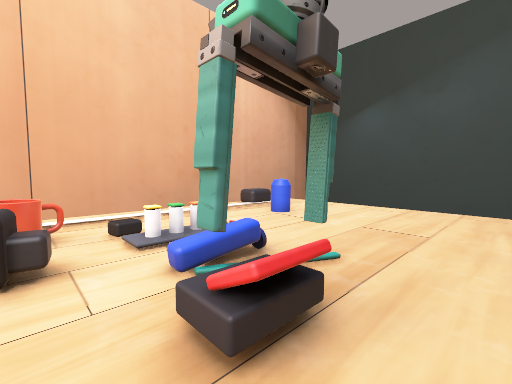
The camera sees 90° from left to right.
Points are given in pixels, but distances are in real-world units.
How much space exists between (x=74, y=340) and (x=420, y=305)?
311 millimetres

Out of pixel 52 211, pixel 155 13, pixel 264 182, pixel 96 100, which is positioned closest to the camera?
pixel 52 211

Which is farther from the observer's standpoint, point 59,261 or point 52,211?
point 52,211

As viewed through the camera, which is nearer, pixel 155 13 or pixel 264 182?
pixel 155 13

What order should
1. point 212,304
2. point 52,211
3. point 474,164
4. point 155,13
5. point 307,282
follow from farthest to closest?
1. point 474,164
2. point 155,13
3. point 52,211
4. point 307,282
5. point 212,304

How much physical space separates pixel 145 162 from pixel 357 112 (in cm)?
144.7

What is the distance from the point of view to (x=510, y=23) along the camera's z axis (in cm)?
124.4

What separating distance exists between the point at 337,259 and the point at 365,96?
5.575 feet

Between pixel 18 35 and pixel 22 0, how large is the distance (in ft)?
0.42

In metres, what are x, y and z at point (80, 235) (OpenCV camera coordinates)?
(-0.363, 0.090, 0.527)

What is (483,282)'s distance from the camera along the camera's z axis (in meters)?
0.31

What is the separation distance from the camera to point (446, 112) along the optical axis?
4.734 feet

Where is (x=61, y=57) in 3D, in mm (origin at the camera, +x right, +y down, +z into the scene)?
(-762, -527, 997)

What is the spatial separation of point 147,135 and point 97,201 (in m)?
0.38

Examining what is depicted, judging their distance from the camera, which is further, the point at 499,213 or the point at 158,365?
the point at 499,213

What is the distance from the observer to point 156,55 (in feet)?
4.09

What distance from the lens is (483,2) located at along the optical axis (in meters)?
1.31

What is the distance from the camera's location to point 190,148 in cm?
140.3

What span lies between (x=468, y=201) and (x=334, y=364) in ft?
5.40

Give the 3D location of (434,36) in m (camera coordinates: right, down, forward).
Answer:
(1.028, -0.896, 1.466)

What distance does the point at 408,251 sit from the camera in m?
0.43

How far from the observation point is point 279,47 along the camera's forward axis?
193mm

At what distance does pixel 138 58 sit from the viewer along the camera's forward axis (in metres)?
1.19
